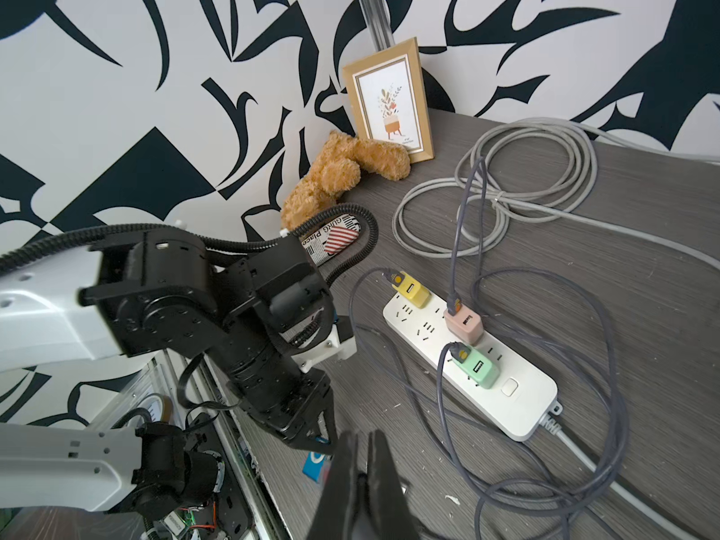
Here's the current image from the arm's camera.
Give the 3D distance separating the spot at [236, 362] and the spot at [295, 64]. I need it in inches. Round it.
The estimated distance from the spot at [295, 64] to the spot at [236, 362] is 22 inches.
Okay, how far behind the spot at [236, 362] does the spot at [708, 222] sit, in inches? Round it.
The depth gap between the spot at [236, 362] and the farther spot at [708, 222] is 4 inches.
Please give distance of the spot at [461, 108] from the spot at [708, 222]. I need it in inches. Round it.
The Euclidean distance from the spot at [461, 108] to the spot at [708, 222] measures 18 inches.
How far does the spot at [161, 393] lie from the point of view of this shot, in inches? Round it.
From where the picture was taken, the spot at [161, 393] is about 23 inches away.
